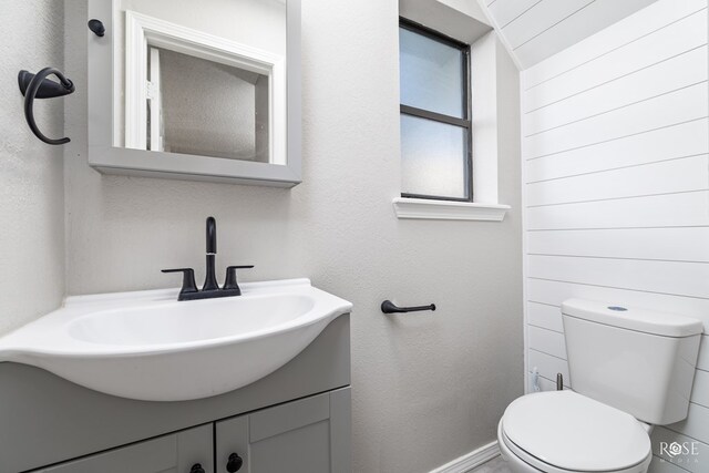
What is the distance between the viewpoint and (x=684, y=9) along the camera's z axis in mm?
1050

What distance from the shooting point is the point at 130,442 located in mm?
521

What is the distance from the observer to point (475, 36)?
1582 mm

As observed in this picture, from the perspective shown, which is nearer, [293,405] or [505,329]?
[293,405]

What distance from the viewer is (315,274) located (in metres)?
1.06

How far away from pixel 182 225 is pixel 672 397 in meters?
1.71

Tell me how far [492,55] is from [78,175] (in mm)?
1795

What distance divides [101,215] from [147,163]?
0.20 m

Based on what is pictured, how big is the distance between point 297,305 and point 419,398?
78cm

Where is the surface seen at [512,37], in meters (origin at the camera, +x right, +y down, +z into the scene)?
(0.80, -1.02, 1.51)

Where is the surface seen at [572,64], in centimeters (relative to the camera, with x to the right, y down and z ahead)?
(102, -81, 139)

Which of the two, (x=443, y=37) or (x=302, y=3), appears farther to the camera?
(x=443, y=37)

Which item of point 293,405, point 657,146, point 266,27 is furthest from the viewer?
point 657,146

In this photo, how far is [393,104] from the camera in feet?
4.04

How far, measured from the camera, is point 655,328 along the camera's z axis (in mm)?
1011

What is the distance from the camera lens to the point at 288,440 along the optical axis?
0.65 metres

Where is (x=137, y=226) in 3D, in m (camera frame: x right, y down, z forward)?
(-0.61, -0.03, 0.83)

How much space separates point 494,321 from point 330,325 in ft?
3.66

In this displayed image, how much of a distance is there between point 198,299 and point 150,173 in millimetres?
365

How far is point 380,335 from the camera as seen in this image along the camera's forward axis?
1.18 m

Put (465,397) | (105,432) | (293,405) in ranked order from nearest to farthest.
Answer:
(105,432), (293,405), (465,397)

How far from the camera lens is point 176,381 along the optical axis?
0.50m
